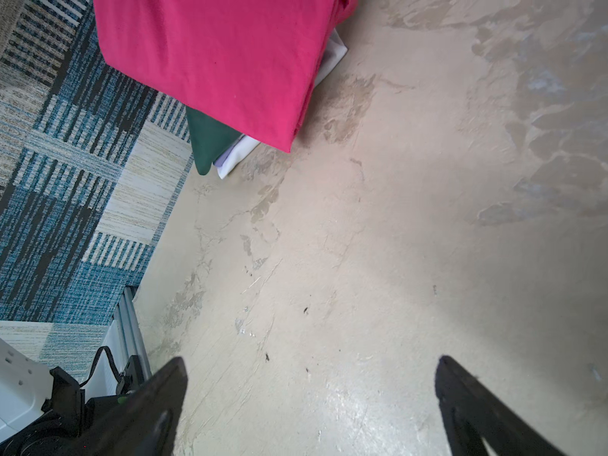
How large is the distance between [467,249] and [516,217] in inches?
1.30

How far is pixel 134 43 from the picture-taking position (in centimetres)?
27.2

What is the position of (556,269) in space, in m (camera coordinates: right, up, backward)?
(0.139, -0.021, -0.137)

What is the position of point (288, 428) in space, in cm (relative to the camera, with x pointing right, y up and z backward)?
(-1.3, -16.2, -22.1)

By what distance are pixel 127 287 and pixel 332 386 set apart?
619mm

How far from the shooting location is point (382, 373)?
0.18 m

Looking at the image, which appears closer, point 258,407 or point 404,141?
point 404,141

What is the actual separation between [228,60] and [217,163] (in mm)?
168

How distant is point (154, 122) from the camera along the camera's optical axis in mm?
566

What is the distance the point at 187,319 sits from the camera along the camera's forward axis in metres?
0.39

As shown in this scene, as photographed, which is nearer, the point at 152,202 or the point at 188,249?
the point at 188,249

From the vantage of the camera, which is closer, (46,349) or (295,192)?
(295,192)

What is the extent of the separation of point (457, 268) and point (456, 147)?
0.287ft

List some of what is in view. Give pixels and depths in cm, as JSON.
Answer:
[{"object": "white t-shirts", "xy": [240, 156], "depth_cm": 40.5}]

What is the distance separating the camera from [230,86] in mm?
288

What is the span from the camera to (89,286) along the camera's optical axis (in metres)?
0.59

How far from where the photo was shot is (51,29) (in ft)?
1.44

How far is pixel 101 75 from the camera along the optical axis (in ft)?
1.62
